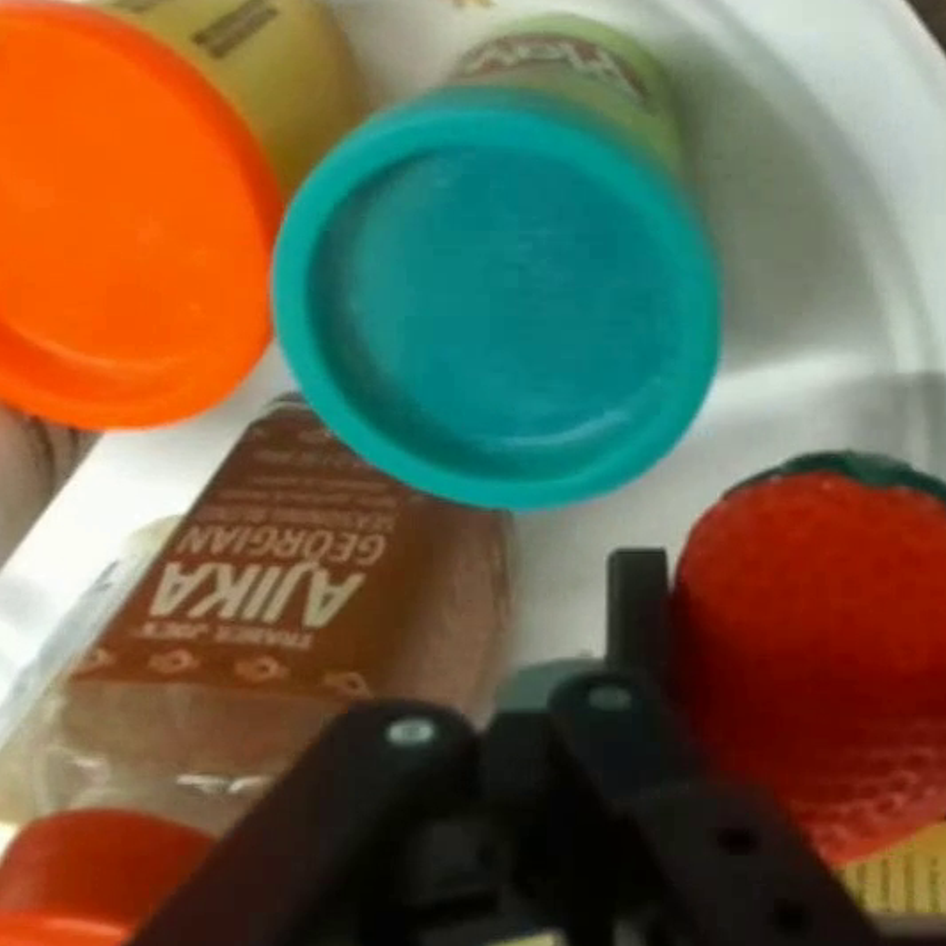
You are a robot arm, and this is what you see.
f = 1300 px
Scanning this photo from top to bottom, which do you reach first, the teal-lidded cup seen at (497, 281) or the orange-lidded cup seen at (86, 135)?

the orange-lidded cup

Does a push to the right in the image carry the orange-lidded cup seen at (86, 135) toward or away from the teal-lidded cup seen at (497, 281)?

toward

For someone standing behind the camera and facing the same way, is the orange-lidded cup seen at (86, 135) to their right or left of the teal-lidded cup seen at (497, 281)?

left

